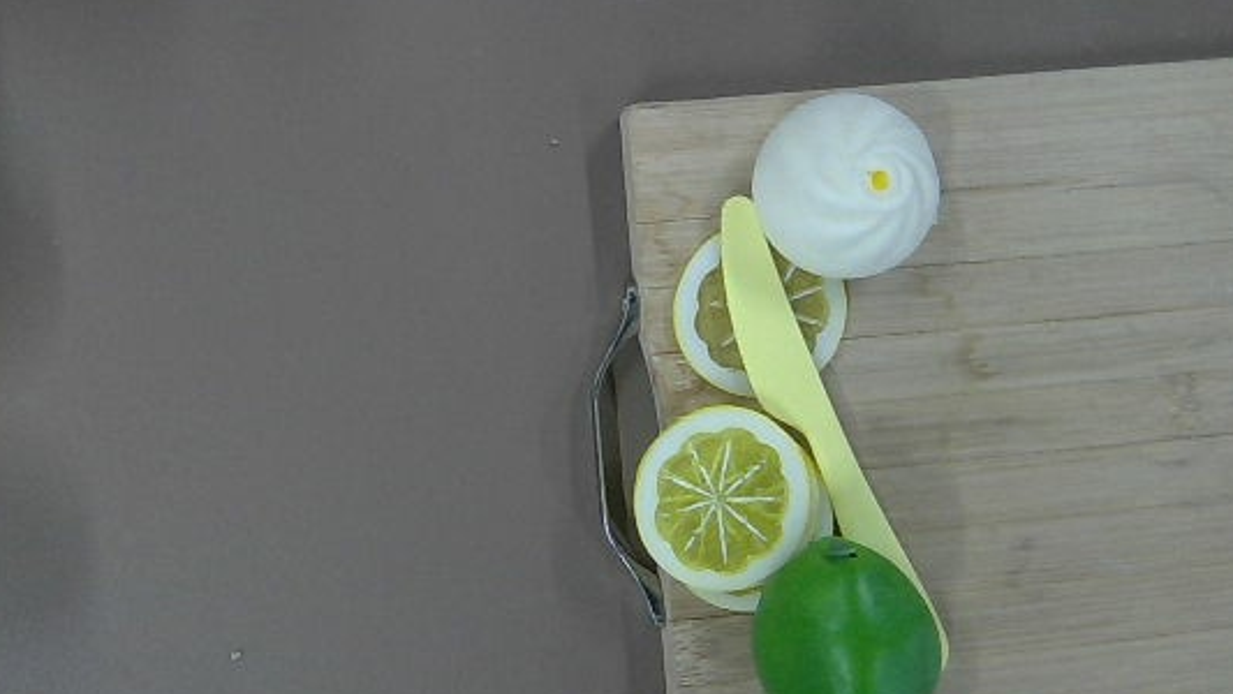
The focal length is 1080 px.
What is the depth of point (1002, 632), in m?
0.364
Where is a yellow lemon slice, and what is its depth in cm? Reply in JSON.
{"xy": [720, 491], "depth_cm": 34.2}
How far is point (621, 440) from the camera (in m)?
0.374
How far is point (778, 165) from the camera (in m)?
0.336
